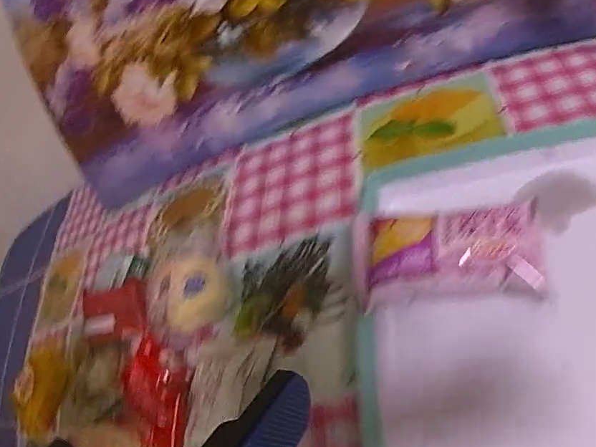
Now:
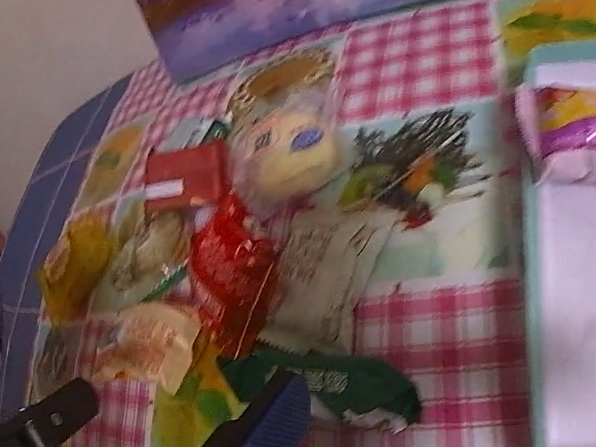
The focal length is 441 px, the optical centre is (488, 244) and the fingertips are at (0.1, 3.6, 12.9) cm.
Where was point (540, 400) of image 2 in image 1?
out of view
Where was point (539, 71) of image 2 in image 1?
[381, 194]
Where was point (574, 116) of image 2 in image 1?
[390, 249]
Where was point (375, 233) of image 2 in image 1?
[258, 359]
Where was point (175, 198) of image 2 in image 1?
[108, 333]
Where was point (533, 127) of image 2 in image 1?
[362, 261]
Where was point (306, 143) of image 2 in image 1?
[194, 289]
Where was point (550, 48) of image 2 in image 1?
[387, 170]
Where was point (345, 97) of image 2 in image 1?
[235, 229]
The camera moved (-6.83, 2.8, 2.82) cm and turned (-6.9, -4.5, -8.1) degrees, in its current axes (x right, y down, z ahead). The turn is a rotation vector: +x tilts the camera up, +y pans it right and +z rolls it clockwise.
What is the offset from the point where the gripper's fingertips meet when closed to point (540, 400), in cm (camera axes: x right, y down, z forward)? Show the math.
In image 1: out of view, so can't triangulate
Depth by eye ≈ 15.7 cm
Right of the camera ≈ 2.0 cm
Down from the camera ≈ 5.8 cm
Offset = (right, down, depth) - fingertips = (2.0, 5.8, 15.7) - (0.1, 3.6, 12.9) = (1.9, 2.2, 2.8) cm
Would the fingertips close on that exact spot? no
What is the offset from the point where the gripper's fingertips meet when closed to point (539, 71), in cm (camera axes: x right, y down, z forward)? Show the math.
In image 1: (381, 194)
Lens distortion: small
With the camera's turn undone = (381, 194) rotated by (6.9, 4.5, 8.1) degrees = (427, 128)
Shift in x = 427 - 539 = -112 px
Pixels from centre = 427 - 488 = -61 px
Depth = (focal length · move right - pixels from centre · move ahead) / shift = (441 · (-6.83) - (-61) · 2.82) / (-112) = (-3012.03 - (-172.02)) / (-112) = -2840.01 / (-112) = 25.4 cm
Right of the camera ≈ 3.1 cm
Down from the camera ≈ -10.6 cm
Offset = (right, down, depth) - fingertips = (3.1, -10.6, 25.4) - (0.1, 3.6, 12.9) = (3.0, -14.2, 12.5) cm
Would the fingertips close on that exact spot? no
